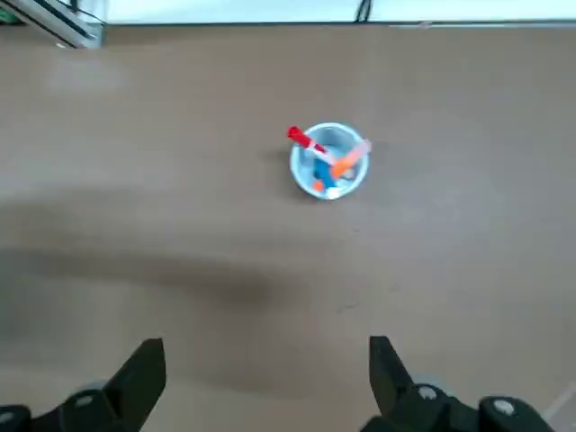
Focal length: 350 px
> Compute the depth of the small pale-blue cup in camera coordinates. A rough figure will do.
roughly 45cm
